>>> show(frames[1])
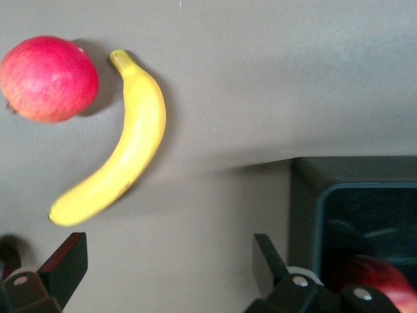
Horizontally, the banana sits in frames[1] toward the left.
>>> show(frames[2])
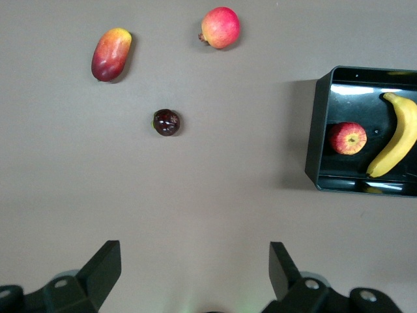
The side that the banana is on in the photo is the right.
